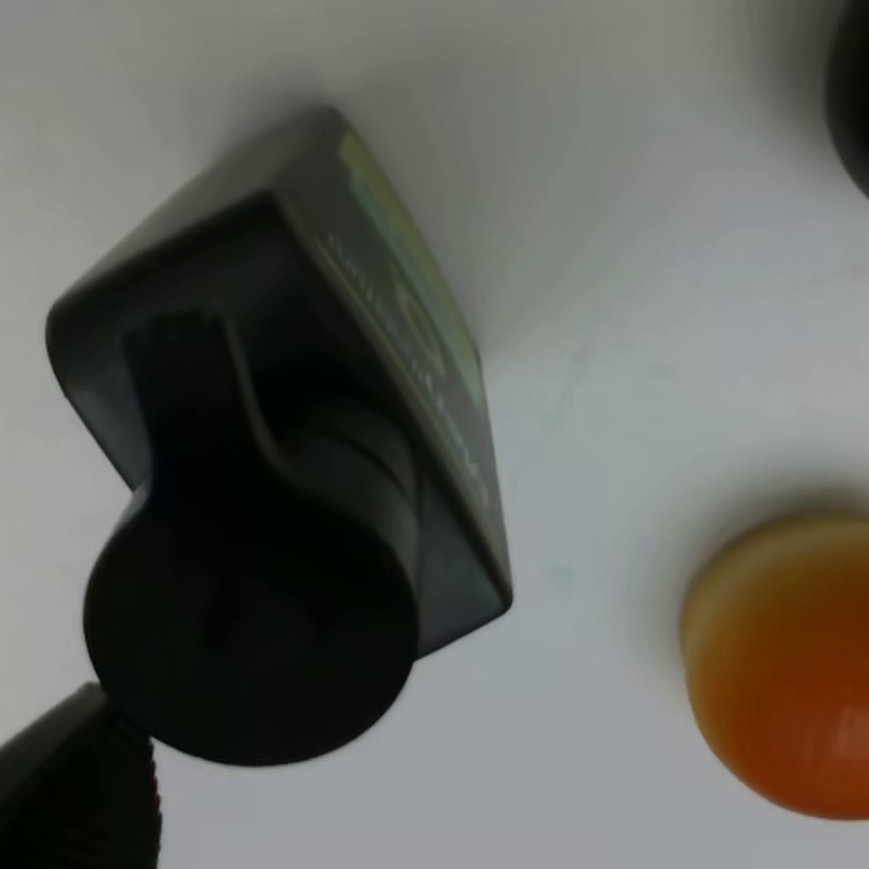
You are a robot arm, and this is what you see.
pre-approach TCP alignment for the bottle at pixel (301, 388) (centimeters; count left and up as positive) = [3, 3]
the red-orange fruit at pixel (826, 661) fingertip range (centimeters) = 12
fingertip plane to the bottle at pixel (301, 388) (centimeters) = 3
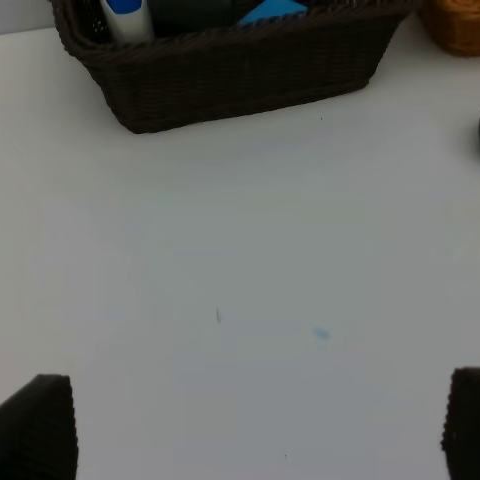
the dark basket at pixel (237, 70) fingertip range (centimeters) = 40
